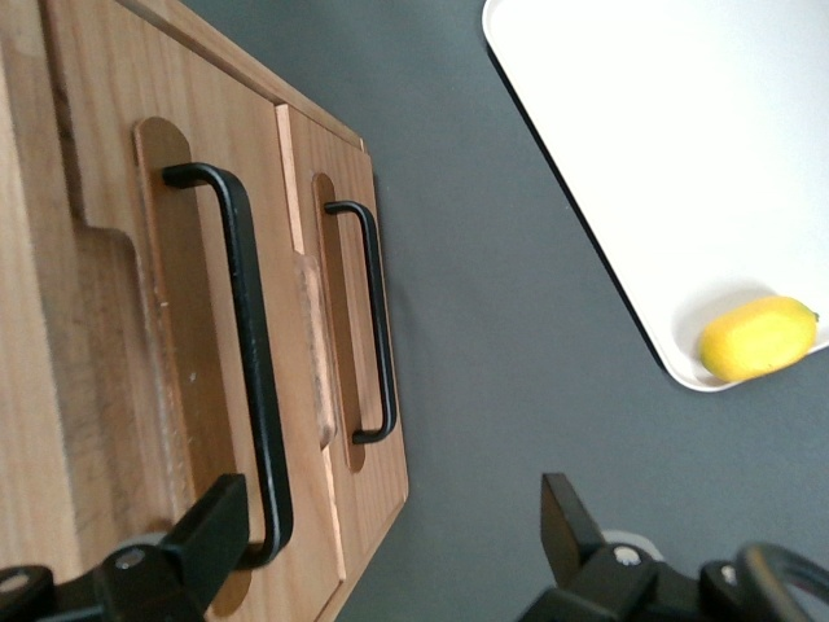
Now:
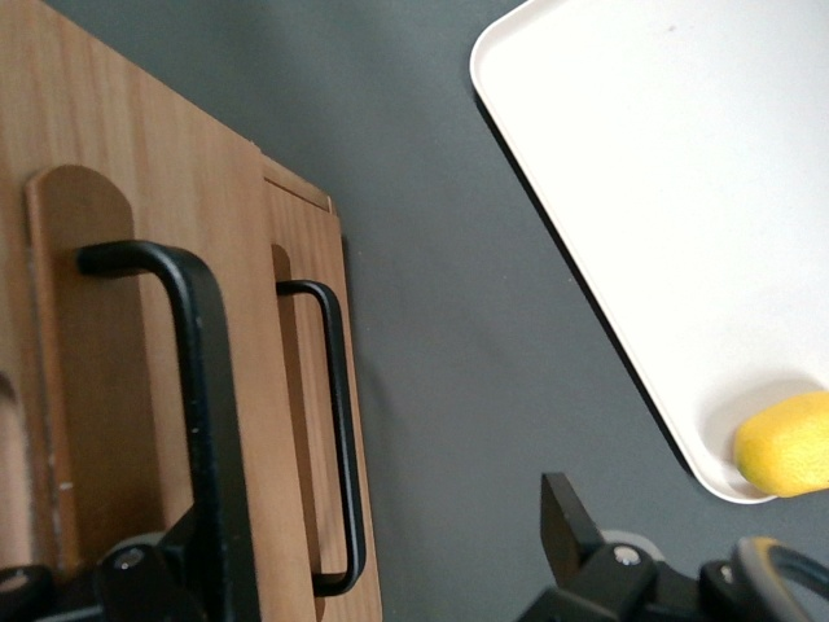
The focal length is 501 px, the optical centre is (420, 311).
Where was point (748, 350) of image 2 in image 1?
[716, 265]
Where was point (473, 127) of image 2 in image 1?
[485, 75]
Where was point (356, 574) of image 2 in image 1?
[389, 429]
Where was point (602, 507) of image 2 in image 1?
[590, 398]
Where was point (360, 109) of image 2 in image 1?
[387, 60]
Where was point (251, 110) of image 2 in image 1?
[293, 63]
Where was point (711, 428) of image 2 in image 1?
[683, 331]
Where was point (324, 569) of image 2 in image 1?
[363, 427]
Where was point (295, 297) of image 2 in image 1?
[339, 216]
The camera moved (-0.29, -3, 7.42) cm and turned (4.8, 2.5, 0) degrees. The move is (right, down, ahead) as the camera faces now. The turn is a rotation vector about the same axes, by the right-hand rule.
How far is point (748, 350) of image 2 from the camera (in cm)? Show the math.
In image 1: (716, 265)
Lens distortion: small
Corrected for the turn = (716, 265) rotated by (-4.8, -2.5, 0) degrees = (686, 308)
Shift in x = 686 - 748 = -62 px
Pixels from centre = 686 - 420 = 266 px
Depth = (focal length · move right - pixels from centre · move ahead) / shift = (501 · (-0.29) - 266 · 7.42) / (-62) = (-145.29 - 1973.72) / (-62) = -2119.01 / (-62) = 34.2 cm
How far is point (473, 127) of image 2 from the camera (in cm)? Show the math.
In image 1: (485, 75)
Lens distortion: small
Corrected for the turn = (485, 75) rotated by (-4.8, -2.5, 0) degrees = (461, 125)
Shift in x = 461 - 473 = -12 px
Pixels from centre = 461 - 420 = 41 px
Depth = (focal length · move right - pixels from centre · move ahead) / shift = (501 · (-0.29) - 41 · 7.42) / (-12) = (-145.29 - 304.22) / (-12) = -449.51 / (-12) = 37.5 cm
